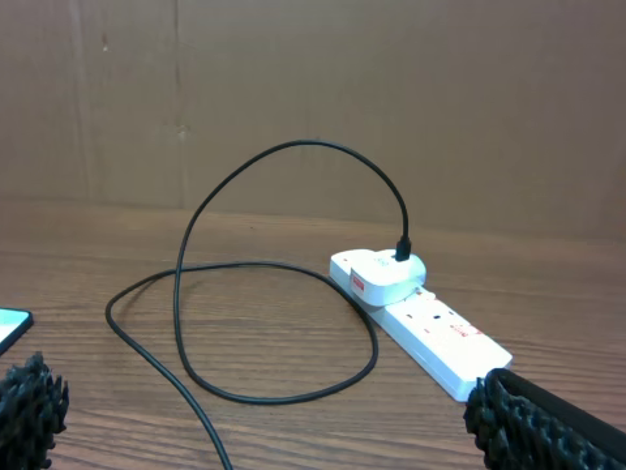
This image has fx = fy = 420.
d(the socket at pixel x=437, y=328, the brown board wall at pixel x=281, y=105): 34.8 cm
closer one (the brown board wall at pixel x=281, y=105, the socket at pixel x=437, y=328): the socket
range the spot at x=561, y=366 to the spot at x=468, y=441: 13.6 cm
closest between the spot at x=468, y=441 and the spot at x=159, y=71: the spot at x=468, y=441
